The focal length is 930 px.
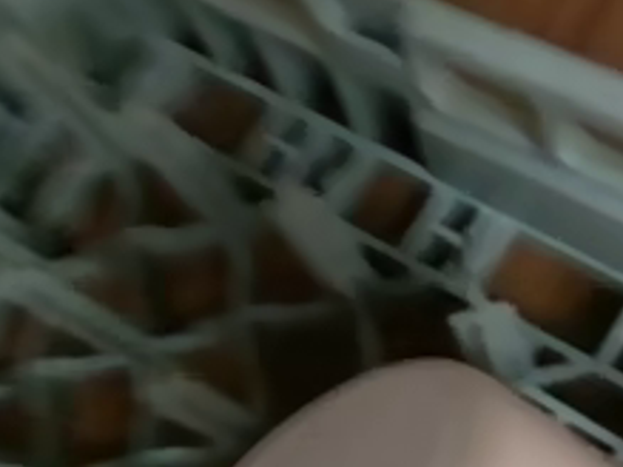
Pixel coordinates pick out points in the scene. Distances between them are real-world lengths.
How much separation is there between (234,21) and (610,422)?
0.536 feet

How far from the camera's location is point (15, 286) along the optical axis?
0.31m

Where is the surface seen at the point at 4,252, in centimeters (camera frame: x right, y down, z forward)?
(-10.7, 0.6, 31.6)

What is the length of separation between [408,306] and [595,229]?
0.06 m

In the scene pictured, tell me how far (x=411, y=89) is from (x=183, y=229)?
0.10 meters

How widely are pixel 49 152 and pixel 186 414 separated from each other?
10.6cm

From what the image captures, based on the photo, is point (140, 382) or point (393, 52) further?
point (140, 382)

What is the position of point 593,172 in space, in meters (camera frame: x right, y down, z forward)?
(0.069, -0.015, 0.229)

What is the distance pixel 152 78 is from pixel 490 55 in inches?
6.37

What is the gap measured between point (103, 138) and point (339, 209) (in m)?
0.09

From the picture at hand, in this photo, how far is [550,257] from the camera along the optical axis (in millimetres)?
278

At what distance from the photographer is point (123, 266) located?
1.023 ft

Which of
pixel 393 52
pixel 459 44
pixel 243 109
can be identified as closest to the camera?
pixel 459 44

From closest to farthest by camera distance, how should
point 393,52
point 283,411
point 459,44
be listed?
point 459,44, point 393,52, point 283,411

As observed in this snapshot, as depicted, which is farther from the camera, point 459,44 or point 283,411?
point 283,411

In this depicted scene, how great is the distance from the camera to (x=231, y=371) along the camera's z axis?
0.949ft

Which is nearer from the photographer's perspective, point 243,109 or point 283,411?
point 283,411

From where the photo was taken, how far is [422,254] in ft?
0.94

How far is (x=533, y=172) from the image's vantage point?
0.797 feet

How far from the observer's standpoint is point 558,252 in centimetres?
27.4

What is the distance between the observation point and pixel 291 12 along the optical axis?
10.32 inches

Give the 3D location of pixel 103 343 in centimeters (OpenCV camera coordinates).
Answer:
(-6.9, 3.6, 30.4)

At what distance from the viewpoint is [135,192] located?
0.32 metres
